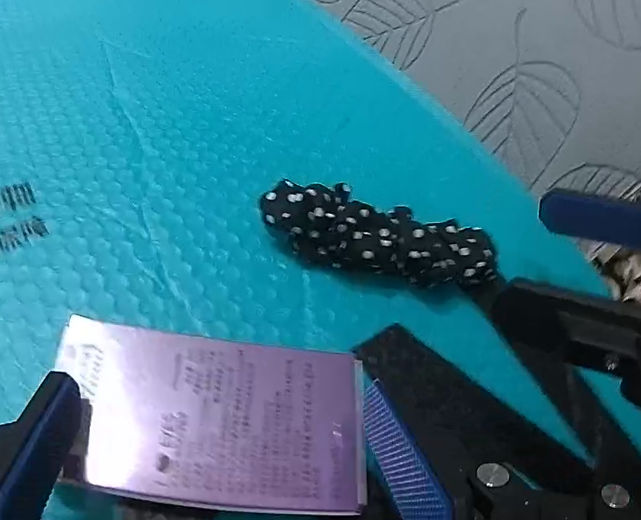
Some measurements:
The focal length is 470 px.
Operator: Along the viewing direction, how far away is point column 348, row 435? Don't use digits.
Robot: One hundred twenty-nine millimetres
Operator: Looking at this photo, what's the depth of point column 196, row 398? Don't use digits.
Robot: One hundred twenty-one millimetres
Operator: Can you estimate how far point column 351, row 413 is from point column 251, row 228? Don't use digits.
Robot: Eighty-three millimetres
